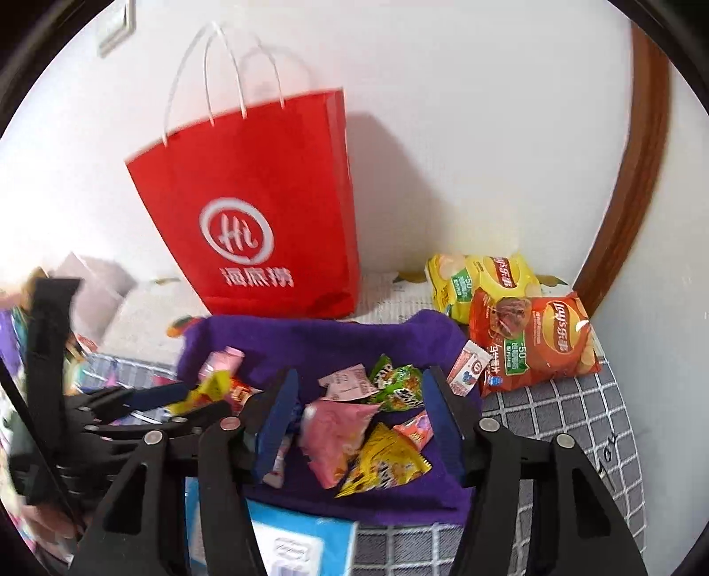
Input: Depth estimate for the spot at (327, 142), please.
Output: around 18.8 cm
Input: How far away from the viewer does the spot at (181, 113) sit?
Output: around 24.1 cm
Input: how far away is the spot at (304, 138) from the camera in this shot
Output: around 18.5 cm
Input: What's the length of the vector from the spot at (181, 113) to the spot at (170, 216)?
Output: around 16.2 cm
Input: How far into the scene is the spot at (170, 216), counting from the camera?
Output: around 23.6 cm
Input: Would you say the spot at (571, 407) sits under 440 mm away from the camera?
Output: yes
